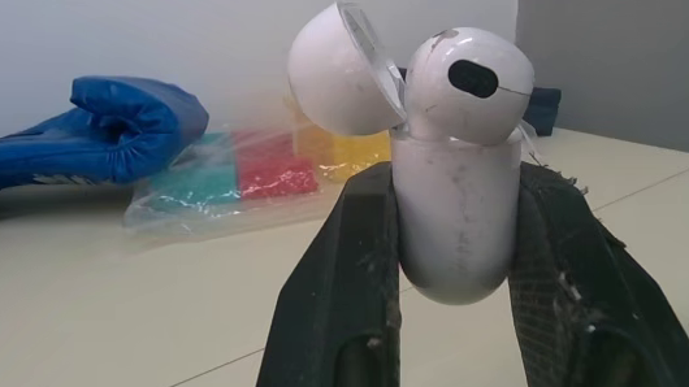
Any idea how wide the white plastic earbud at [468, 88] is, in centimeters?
1.8 centimeters
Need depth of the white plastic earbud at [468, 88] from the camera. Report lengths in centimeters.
7.0 centimeters
